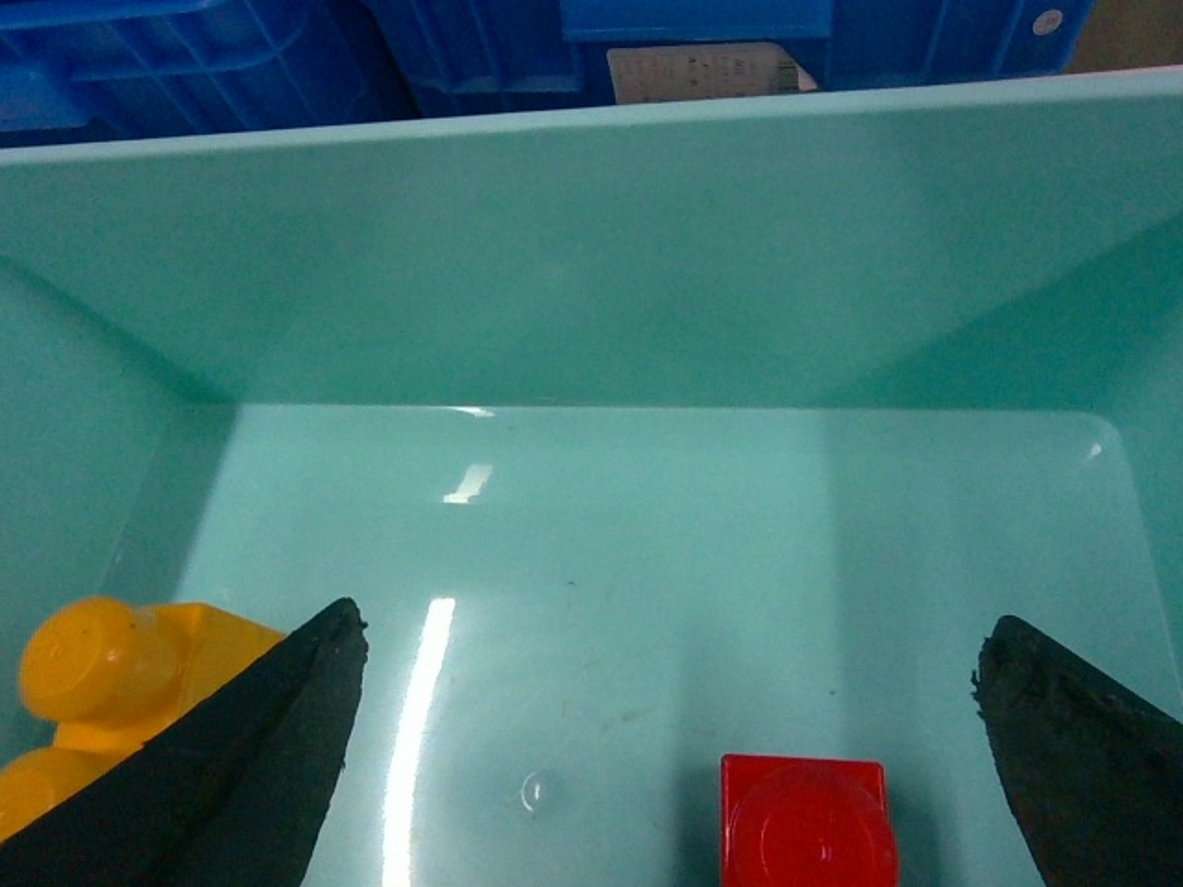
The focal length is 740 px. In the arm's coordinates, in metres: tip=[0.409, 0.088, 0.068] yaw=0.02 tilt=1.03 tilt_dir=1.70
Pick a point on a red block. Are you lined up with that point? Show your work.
Red block: at (808, 817)
Spot straight below the gripper: (706, 732)
Gap right in the picture ≈ 0.019 m
Gap up in the picture ≈ -0.022 m
Picture right, in the arm's axes = (cos(yaw), sin(yaw)) = (cos(0.02), sin(0.02)) = (1.000, 0.020)
Picture up, in the arm's axes = (-sin(yaw), cos(yaw)) = (-0.020, 1.000)
Move = gap right · picture right + gap up · picture up = 0.019 · (1.000, 0.020) + (-0.022) · (-0.020, 1.000) = (0.019, -0.022) m
Target = tip + move = (0.409, 0.088) + (0.019, -0.022) = (0.428, 0.066) m
Distance to move = √(0.019² + (-0.022)²) = 0.029 m
Lined up (within 0.02 m)? 0.029 ≥ 0.02, so no
